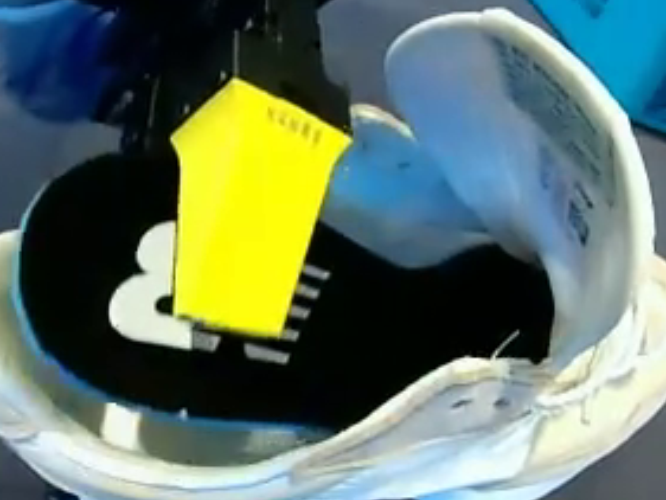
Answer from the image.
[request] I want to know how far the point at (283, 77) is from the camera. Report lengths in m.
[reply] 0.083
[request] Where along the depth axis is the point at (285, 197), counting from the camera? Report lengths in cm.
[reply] 8.4
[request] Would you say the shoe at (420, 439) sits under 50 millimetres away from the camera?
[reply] No
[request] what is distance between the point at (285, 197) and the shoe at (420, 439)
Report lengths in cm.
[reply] 6.0
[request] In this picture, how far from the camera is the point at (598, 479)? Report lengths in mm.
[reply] 193
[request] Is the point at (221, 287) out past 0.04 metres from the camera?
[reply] Yes
